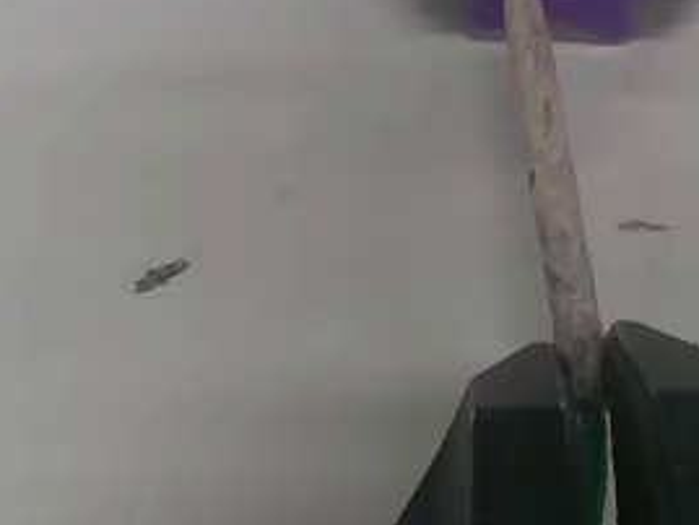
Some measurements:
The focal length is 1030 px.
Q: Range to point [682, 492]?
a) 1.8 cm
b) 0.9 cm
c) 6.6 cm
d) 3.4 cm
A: c
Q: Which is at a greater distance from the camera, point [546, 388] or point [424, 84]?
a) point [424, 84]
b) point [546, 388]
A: a
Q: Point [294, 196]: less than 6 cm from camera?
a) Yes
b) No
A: b
